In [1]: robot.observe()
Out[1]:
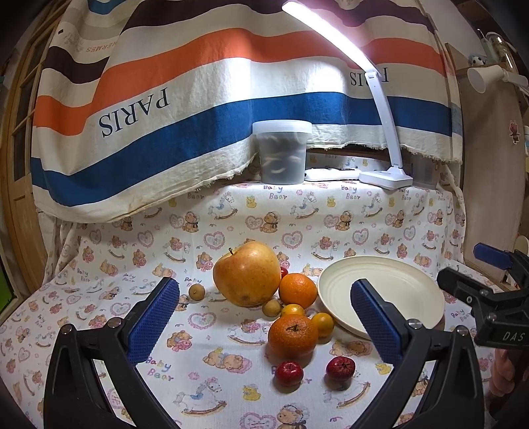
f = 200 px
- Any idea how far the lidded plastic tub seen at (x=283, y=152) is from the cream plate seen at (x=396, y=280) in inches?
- roughly 11.3 inches
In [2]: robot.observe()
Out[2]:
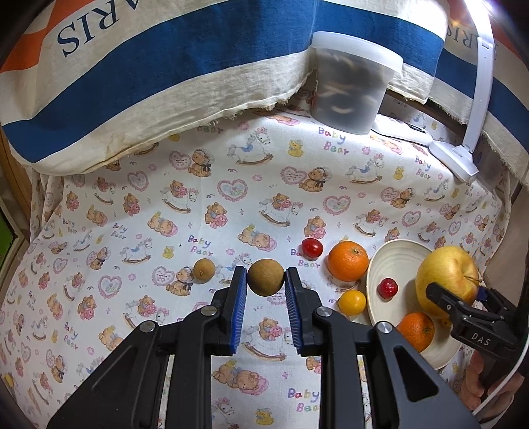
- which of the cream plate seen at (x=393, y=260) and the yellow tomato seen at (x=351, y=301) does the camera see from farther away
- the cream plate
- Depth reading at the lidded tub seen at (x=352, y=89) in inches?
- 6.3 inches, roughly.
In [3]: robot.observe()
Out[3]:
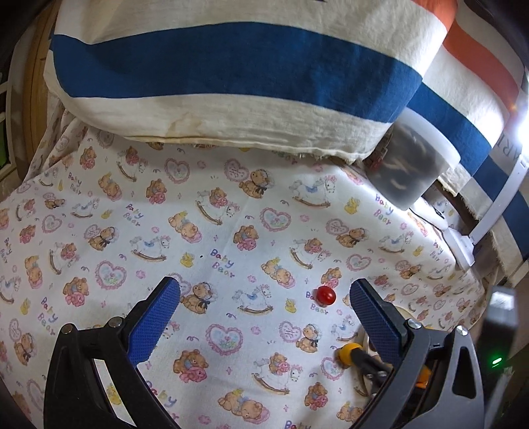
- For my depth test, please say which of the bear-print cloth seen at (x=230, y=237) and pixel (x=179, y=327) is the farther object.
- Farther: the bear-print cloth seen at (x=230, y=237)
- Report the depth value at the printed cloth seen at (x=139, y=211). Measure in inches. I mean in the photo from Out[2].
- 10.1 inches or so.
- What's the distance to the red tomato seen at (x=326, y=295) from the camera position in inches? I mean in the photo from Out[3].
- About 9.4 inches.
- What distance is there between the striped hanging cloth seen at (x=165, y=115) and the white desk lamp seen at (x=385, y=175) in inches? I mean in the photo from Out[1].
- Approximately 15.5 inches.
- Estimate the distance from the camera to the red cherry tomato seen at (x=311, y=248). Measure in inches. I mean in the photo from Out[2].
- The camera is 9.5 inches from the red cherry tomato seen at (x=311, y=248).
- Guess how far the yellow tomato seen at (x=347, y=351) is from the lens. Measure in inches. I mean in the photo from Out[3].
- 7.2 inches from the camera.
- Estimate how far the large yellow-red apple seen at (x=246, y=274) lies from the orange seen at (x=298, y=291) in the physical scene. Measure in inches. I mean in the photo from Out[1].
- Close to 2.6 inches.
